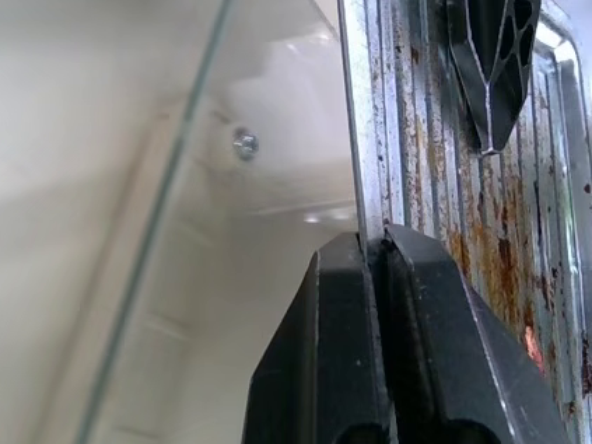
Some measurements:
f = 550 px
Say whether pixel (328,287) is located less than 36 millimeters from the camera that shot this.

no

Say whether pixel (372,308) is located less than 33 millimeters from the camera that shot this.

no

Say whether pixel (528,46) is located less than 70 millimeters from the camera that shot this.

no

